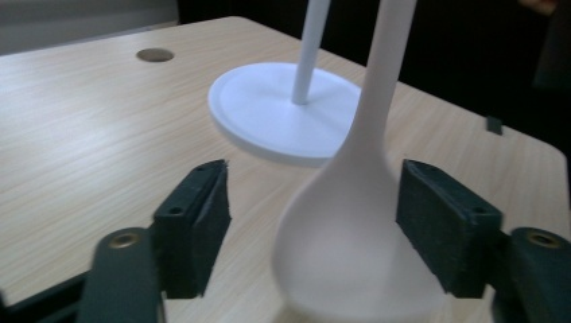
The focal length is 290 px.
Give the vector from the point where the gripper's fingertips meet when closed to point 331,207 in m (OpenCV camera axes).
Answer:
(0.016, 0.018, 0.047)

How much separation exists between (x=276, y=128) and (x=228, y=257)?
14.8 cm

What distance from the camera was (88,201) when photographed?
0.22 meters

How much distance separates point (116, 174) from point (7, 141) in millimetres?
102

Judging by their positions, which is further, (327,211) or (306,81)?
(306,81)

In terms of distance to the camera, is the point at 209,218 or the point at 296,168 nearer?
the point at 209,218

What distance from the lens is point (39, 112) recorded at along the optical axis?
0.28 meters

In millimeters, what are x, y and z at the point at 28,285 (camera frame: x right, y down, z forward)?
(-149, 72, 169)

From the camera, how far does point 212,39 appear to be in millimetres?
478

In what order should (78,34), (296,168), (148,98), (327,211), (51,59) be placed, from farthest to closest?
(78,34), (51,59), (148,98), (296,168), (327,211)

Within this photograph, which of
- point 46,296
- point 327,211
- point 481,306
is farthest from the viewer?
point 481,306

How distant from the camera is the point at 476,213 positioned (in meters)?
0.07

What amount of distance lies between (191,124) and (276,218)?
144 mm

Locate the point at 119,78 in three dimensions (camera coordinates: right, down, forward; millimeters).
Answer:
(-200, -100, 349)

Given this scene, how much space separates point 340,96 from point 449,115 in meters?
0.17

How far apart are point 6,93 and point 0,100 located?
13 millimetres

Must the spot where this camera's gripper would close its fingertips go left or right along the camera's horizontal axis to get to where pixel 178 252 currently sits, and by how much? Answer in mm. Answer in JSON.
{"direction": "left", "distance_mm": 35}

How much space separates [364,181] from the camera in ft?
0.48

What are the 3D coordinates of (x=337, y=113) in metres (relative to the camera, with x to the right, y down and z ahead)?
(0.061, -0.057, 0.346)

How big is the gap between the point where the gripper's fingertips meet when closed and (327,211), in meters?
0.05

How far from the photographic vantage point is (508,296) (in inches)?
2.48

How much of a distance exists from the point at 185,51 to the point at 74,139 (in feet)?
0.73

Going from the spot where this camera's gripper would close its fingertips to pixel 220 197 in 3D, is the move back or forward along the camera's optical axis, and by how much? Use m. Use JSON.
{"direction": "back", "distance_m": 0.024}

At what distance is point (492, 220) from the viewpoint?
0.07m

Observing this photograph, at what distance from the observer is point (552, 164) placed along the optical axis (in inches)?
14.22

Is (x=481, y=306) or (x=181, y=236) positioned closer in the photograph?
(x=181, y=236)

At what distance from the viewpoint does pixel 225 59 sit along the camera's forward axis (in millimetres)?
431
